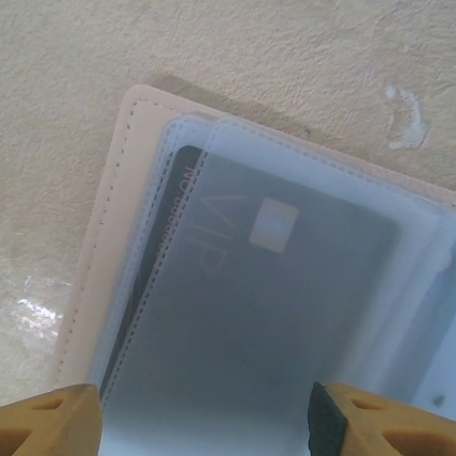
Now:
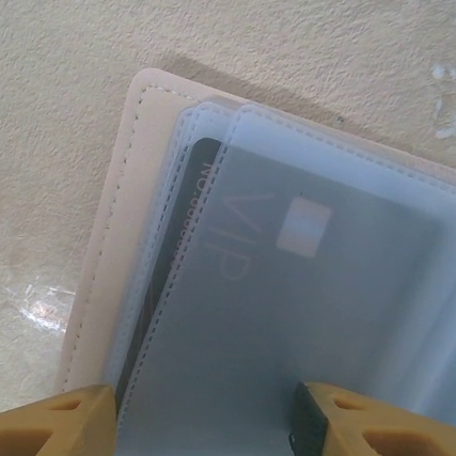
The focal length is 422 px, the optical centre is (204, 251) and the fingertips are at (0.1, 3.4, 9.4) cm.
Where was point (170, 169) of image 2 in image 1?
[157, 172]
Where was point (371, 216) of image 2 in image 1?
[332, 215]
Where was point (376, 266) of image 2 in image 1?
[338, 258]
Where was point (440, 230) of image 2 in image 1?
[393, 228]
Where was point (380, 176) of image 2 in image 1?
[341, 181]
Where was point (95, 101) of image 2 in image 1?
[92, 112]
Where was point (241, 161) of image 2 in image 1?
[219, 166]
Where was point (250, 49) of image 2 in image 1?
[229, 69]
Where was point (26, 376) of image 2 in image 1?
[23, 360]
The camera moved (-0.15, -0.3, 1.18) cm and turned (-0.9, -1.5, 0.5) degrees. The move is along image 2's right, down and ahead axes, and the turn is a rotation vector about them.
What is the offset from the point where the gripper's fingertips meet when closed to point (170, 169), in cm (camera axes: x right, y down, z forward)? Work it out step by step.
Same point in image 1: (157, 172)
Lens distortion: small
Without the rotation = (157, 172) rotated by (0.9, 1.5, -0.5) degrees = (167, 166)
Disparity in x = 167 − 170 = -3 px, too small to triangulate
Depth ≈ 8.8 cm
Right of the camera = (x − centre x) × depth ÷ focal length = (170 − 204) × 8.8 ÷ 422 = -0.7 cm
Down from the camera = (y − centre y) × depth ÷ focal length = (169 − 251) × 8.8 ÷ 422 = -1.7 cm
Offset = (right, down, depth) − fingertips = (-0.7, -1.7, 8.8) − (0.1, 3.4, 9.4) = (-0.8, -5.1, -0.6) cm
If I closed now, would that point be between the fingertips? no
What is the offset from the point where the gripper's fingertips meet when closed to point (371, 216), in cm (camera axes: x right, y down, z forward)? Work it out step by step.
Same point in image 1: (332, 215)
Lens distortion: small
Without the rotation = (332, 215) rotated by (0.9, 1.5, -0.5) degrees = (344, 207)
Disparity in x = 344 − 371 = -27 px
Pixels from centre = 344 − 204 = 140 px
Depth = (focal length × move right − pixels from centre × move ahead) ÷ disparity = (422 × (-0.15) − 140 × 1.18) ÷ (-27) = (-63.3 − 165.2) ÷ (-27) = -228.5 ÷ (-27) = 8.5 cm
Right of the camera = (x − centre x) × depth ÷ focal length = (371 − 204) × 8.5 ÷ 422 = 3.4 cm
Down from the camera = (y − centre y) × depth ÷ focal length = (216 − 251) × 8.5 ÷ 422 = -0.7 cm
Offset = (right, down, depth) − fingertips = (3.4, -0.7, 8.5) − (0.1, 3.4, 9.4) = (3.3, -4.1, -0.9) cm
If I closed now, would that point be between the fingertips? no
